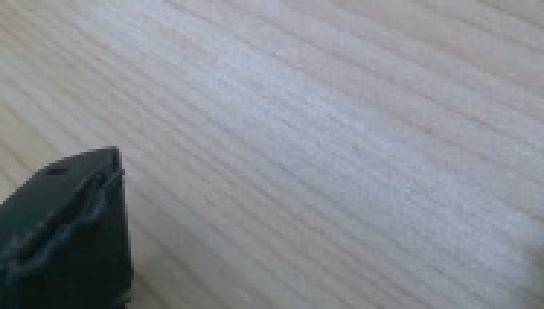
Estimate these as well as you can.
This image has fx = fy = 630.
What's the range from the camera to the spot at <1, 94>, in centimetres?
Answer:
12.4 centimetres
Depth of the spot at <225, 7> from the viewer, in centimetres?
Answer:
13.1 centimetres
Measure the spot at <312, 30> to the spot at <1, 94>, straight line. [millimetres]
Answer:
61 millimetres
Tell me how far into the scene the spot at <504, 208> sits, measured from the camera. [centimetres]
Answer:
10.8 centimetres
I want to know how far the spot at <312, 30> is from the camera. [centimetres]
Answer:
12.7 centimetres
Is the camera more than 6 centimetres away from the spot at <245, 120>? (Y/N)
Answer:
Y
